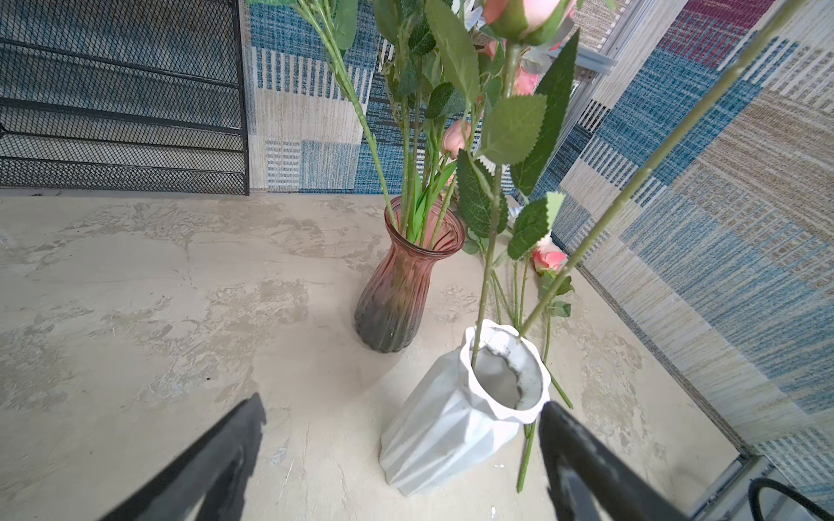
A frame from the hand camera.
(1) If y counts upward from the bottom of the image, does max(y of the white faceted vase, y of the rose at (456, 136)) equal the y of the white faceted vase?
Solution: no
(2) If the picture loses rows of pixels from its top, does the rose at (456, 136) outlast the white faceted vase?
Solution: no
(3) From the camera's view, which way would the white faceted vase have to be slid to move it toward the gripper, left or right?
Solution: left
(4) Would the lens need a longer focus distance for the rose at (456, 136) than for the white faceted vase?
Solution: yes
